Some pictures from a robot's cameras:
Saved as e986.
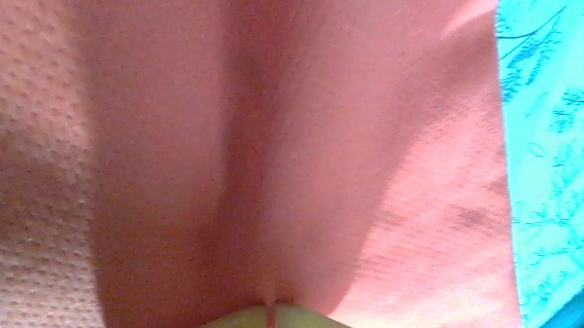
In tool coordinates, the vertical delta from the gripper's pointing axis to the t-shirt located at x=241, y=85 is 5.4 centimetres up.
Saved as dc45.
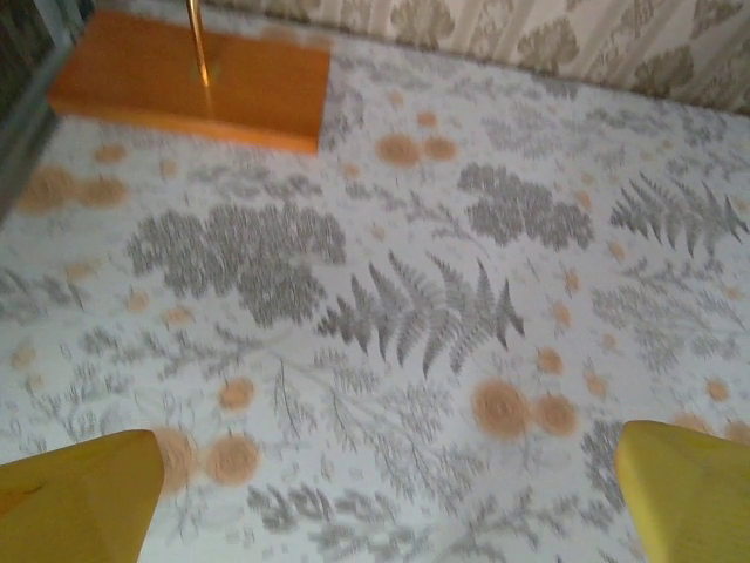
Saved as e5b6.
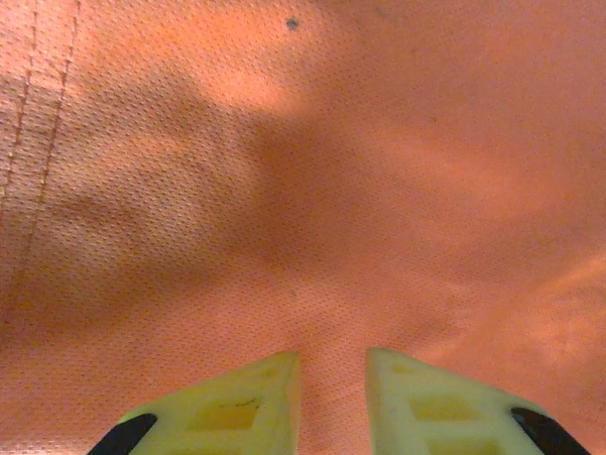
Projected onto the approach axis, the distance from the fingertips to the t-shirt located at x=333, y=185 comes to 4.2 centimetres.
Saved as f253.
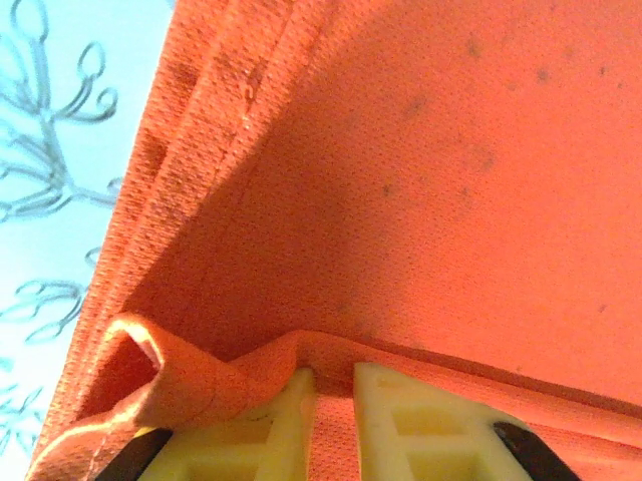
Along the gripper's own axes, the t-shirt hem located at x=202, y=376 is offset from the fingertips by 2.1 centimetres left, 2.6 centimetres up and 2.4 centimetres back.
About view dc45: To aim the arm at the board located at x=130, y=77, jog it 20.9 centimetres left and 6.1 centimetres up.
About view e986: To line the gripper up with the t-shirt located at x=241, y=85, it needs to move 0.6 centimetres left.
